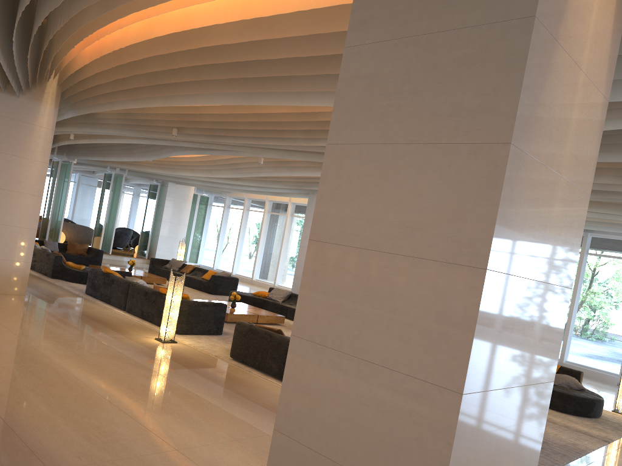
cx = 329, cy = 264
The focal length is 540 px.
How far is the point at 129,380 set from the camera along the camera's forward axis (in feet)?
19.9

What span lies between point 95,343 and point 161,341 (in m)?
1.04

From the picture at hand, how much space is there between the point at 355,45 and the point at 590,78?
4.70ft

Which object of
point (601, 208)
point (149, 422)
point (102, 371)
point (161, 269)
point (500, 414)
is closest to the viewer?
point (500, 414)

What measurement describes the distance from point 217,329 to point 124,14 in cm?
534

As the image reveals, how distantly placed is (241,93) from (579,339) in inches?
420

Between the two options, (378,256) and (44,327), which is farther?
(44,327)

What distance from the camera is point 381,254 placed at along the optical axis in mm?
3070

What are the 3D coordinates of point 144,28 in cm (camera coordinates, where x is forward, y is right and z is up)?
(647, -222, 283)

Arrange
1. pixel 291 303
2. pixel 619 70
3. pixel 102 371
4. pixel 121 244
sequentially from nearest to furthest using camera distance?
pixel 619 70
pixel 102 371
pixel 291 303
pixel 121 244

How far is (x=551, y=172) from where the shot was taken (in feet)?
9.90

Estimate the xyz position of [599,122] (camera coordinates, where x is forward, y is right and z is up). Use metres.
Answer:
(3.46, 1.74, 0.91)

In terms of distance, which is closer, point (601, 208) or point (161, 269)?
point (601, 208)

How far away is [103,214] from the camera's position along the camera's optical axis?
69.4 feet

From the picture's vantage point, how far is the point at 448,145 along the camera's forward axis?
112 inches

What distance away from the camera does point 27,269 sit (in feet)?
32.9

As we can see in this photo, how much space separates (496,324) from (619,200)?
7228 mm

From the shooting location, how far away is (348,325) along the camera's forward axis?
3.17 m

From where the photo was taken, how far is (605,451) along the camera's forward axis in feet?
22.3

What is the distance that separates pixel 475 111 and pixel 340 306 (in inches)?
52.1

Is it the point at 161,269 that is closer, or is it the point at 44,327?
the point at 44,327

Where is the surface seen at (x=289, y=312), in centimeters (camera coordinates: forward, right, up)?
(1335, -100, -121)

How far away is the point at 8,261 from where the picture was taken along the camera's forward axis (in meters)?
9.77
